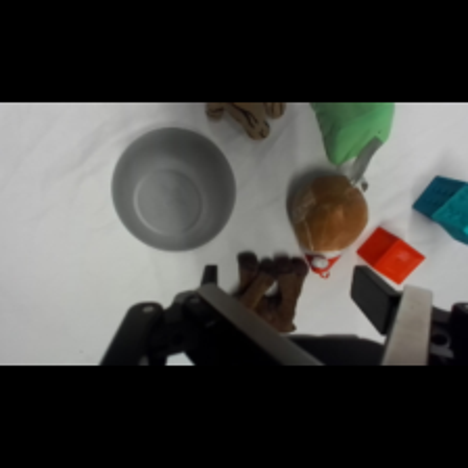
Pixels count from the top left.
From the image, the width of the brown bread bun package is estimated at 0.09 m.
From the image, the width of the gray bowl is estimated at 0.15 m.
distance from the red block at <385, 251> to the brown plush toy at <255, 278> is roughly 0.19 m
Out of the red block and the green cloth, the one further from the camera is the red block.
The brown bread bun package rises 0.08 m from the table.
